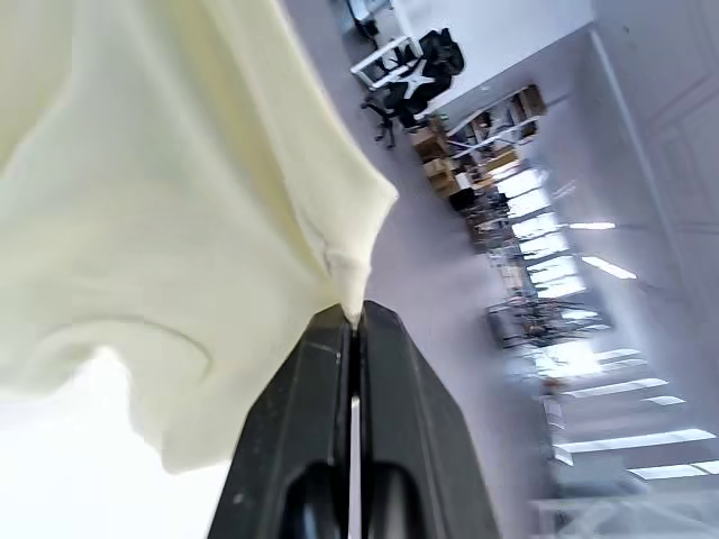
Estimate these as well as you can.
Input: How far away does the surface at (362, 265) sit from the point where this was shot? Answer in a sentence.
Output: It's 0.080 m away.
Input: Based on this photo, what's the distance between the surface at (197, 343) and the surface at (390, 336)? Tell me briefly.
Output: About 0.106 m apart.
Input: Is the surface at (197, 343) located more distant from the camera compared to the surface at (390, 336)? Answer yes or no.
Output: yes
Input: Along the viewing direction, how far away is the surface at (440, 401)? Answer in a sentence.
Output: The surface at (440, 401) sits about 0.062 m away.
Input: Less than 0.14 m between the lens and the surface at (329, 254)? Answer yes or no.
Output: yes
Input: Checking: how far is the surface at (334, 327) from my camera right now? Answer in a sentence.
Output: I'd say 0.074 m.
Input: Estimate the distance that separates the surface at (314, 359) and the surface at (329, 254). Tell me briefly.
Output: Estimated: 0.027 m.
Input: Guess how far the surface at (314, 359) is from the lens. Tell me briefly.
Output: About 0.066 m.
